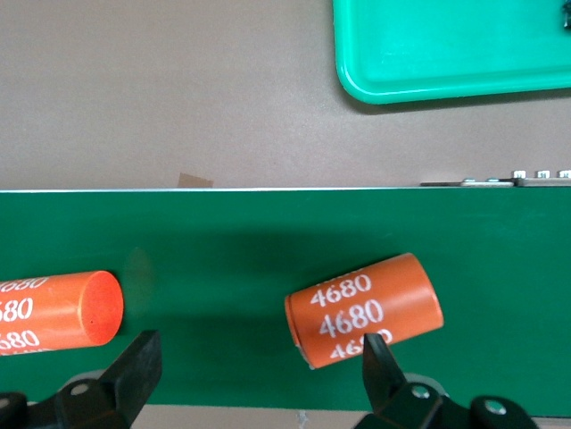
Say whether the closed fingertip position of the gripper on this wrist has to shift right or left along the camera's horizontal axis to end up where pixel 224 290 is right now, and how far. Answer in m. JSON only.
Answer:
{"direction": "left", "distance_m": 0.031}

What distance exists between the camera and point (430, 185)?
28.0 centimetres

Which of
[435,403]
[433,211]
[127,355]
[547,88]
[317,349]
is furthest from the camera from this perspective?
[547,88]

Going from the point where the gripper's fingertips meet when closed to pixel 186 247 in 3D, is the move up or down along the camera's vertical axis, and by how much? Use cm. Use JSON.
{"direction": "up", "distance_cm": 3.9}

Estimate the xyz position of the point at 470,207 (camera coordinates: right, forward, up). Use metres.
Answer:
(0.113, 0.213, 0.005)

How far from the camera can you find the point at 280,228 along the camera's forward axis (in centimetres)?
22.1

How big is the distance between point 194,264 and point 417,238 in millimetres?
144

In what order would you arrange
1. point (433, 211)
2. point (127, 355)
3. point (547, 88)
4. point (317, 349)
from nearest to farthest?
point (127, 355) → point (317, 349) → point (433, 211) → point (547, 88)

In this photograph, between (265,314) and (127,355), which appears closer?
(127,355)

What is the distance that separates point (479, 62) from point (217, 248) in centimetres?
24.6

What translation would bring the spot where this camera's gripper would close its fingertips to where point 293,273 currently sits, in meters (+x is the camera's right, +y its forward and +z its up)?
(0.014, 0.060, 0.022)

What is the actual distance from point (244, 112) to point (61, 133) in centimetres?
16.1

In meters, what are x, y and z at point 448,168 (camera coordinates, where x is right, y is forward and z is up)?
(0.131, 0.279, 0.039)

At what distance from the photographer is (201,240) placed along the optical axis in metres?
0.225

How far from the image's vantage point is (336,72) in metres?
0.277

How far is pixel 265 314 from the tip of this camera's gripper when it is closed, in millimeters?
63

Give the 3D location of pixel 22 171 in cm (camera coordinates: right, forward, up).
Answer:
(-23.4, 30.2, 3.9)

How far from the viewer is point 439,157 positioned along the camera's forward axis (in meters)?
0.279

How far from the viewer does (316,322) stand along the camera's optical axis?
19.4 centimetres

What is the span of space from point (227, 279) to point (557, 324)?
0.699 feet

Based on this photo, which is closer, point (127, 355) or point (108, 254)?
point (127, 355)

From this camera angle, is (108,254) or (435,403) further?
(108,254)

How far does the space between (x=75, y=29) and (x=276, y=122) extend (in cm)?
18.6

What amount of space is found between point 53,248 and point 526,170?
1.176 ft

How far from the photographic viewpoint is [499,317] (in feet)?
0.720

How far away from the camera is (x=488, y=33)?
0.266 meters

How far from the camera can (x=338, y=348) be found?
19.3 centimetres
